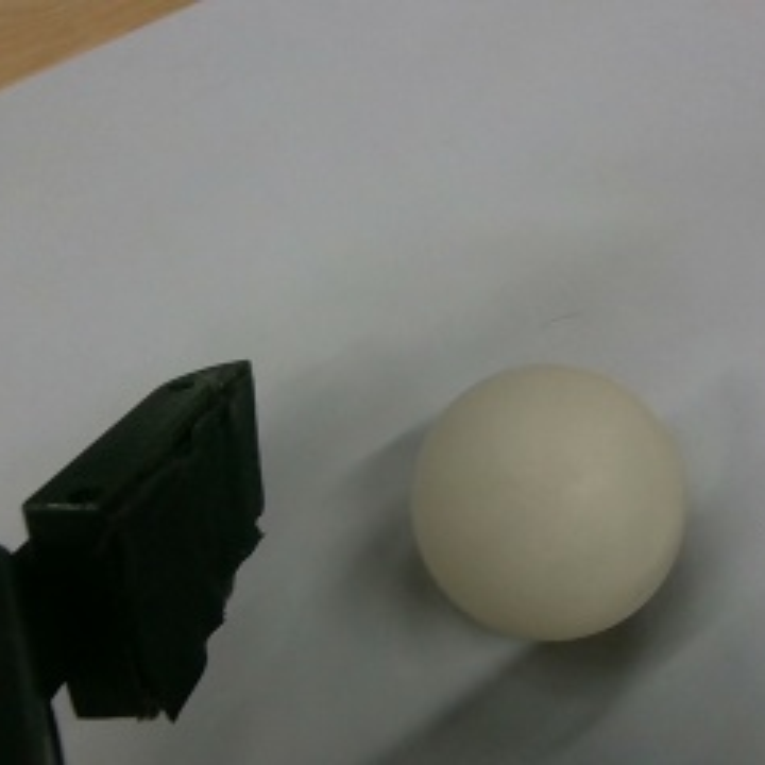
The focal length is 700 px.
Depth to the cream-white ball at (549, 505), please. I need it in cm. Estimated at 8.6 cm.
What's the minimum gripper opening that fits around the cream-white ball at (549, 505)? I need it in cm. I'd say 3.7 cm.
